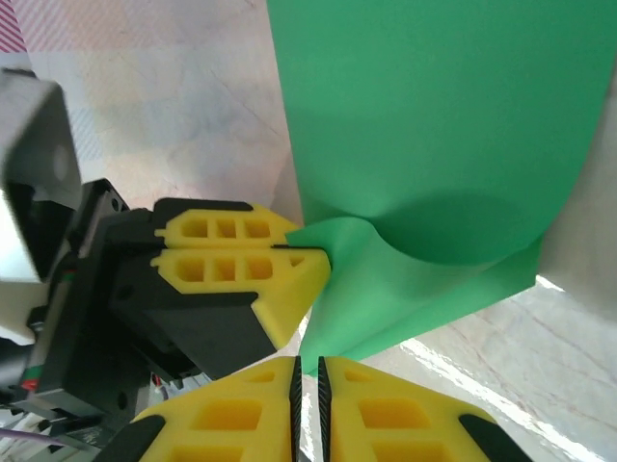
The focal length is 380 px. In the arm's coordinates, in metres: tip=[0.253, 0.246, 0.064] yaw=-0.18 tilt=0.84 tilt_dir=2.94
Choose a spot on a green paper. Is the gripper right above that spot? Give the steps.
Green paper: pixel (442, 117)
Where the gripper would land: (397, 313)
Gap right in the image ≈ -0.002 m
Gap up in the image ≈ 0.056 m
Image right, in the arm's axes = (cos(yaw), sin(yaw)) = (cos(-0.18), sin(-0.18)) = (0.984, -0.179)
Image up, in the arm's axes = (-sin(yaw), cos(yaw)) = (0.179, 0.984)
Move = gap right * image right + gap up * image up = -0.002 * (0.984, -0.179) + 0.056 * (0.179, 0.984) = (0.008, 0.055) m
New position = tip + move = (0.253, 0.246) + (0.008, 0.055) = (0.261, 0.301) m
Distance to move = sqrt(0.008^2 + 0.055^2) = 0.056 m
Lined up (within 0.02 m)? 0.056 >= 0.02, so no
